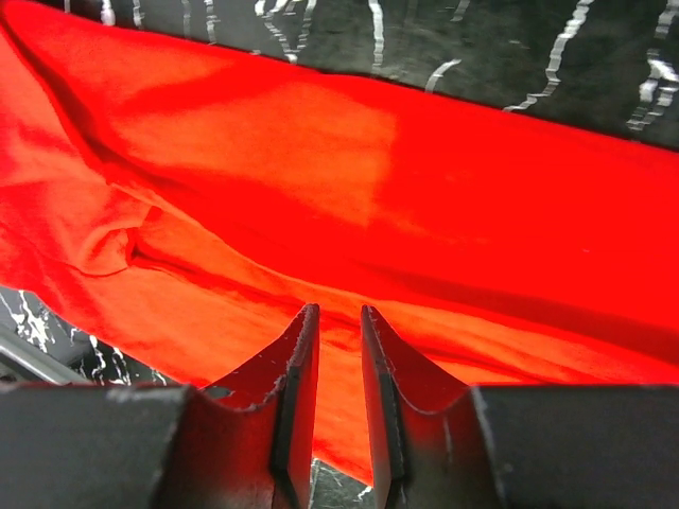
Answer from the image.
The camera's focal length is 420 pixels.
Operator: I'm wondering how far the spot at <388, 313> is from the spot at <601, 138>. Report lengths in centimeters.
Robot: Close to 11.8 cm.
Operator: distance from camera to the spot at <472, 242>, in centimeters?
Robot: The depth is 17.9 cm.
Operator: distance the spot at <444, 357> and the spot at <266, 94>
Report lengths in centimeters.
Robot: Around 15.3 cm.
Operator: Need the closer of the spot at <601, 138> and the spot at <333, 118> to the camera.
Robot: I'd say the spot at <601, 138>.
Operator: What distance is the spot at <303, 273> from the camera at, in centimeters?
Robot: Looks like 22.0 cm.
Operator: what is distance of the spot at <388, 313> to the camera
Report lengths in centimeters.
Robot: It's about 21.1 cm away.
